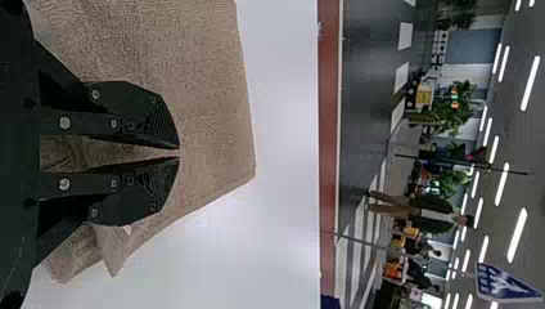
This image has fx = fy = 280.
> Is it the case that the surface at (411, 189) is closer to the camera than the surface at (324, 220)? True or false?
false
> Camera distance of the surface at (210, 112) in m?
0.30 m
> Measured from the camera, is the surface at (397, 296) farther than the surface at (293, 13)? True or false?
true
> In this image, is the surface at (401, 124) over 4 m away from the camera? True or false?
true
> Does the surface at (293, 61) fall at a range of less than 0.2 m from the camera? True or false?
false
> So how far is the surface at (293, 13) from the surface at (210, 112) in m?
0.22 m
